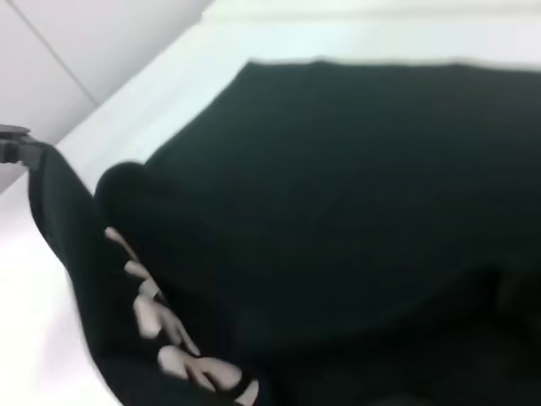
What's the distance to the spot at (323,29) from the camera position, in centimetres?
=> roughly 60.9 centimetres
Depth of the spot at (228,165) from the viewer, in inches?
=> roughly 19.6 inches
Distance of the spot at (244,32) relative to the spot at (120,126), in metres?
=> roughly 0.219 metres
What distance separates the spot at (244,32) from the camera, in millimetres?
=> roughly 731 millimetres
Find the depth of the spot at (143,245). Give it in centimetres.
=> roughly 45.1 centimetres
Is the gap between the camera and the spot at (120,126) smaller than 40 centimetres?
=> no
